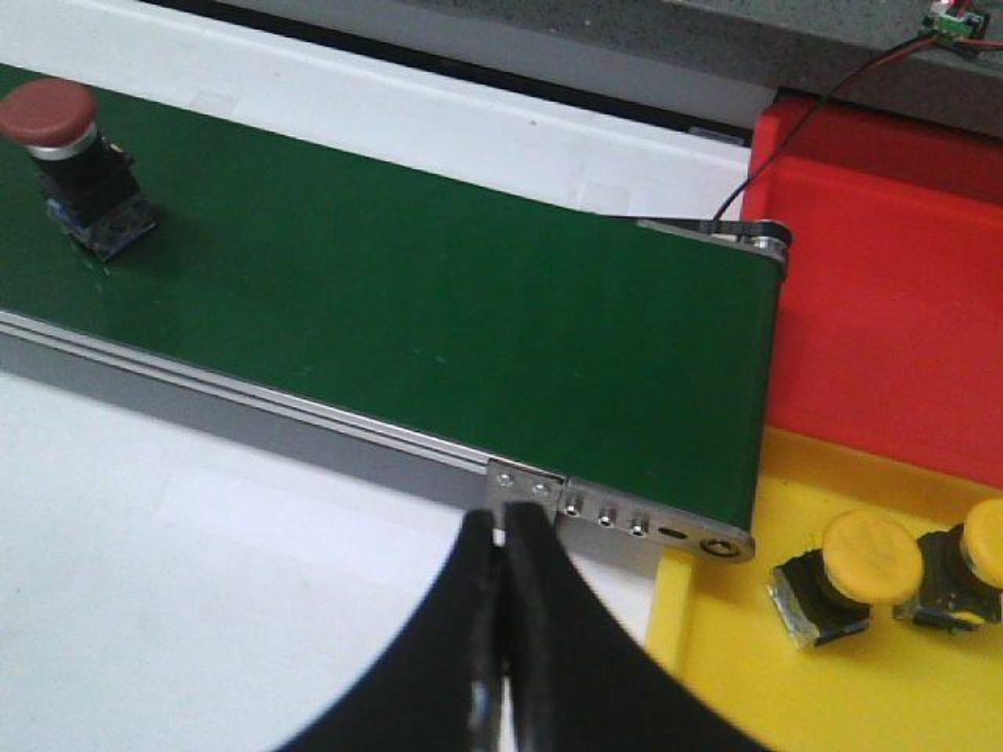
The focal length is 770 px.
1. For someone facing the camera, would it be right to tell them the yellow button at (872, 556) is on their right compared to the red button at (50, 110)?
No
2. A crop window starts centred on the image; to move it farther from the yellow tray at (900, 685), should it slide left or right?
Left
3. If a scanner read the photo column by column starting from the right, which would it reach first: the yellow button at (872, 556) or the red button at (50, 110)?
The yellow button
